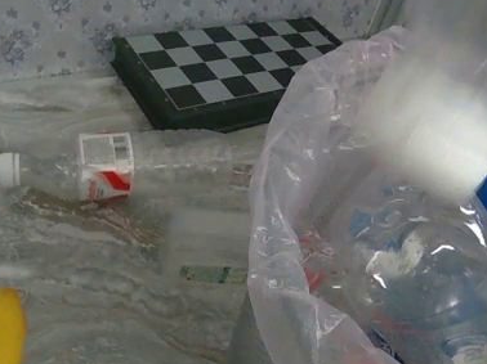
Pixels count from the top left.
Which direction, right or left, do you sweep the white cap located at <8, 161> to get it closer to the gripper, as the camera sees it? right
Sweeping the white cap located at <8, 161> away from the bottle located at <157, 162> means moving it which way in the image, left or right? left
